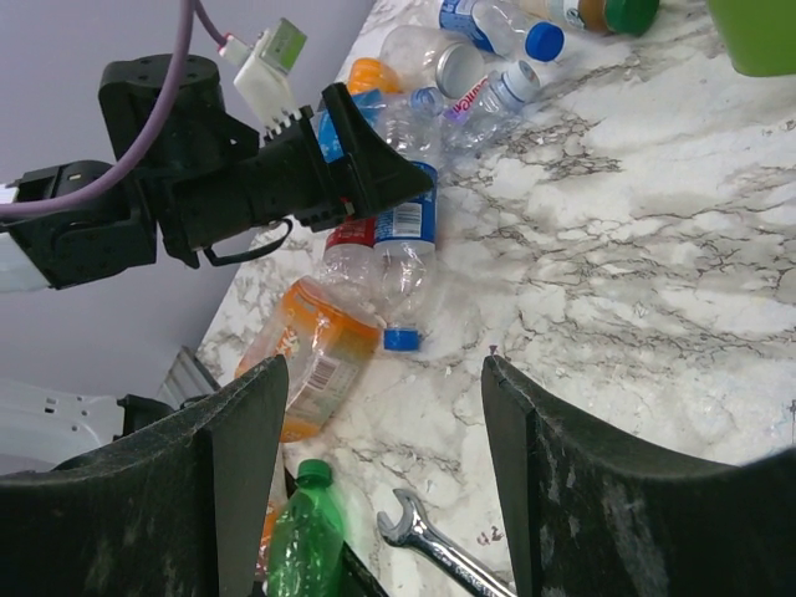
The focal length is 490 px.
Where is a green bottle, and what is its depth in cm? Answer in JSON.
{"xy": [305, 560], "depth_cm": 39.0}
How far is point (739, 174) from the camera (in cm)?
31.2
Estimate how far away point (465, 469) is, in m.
0.371
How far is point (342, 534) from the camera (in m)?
0.428
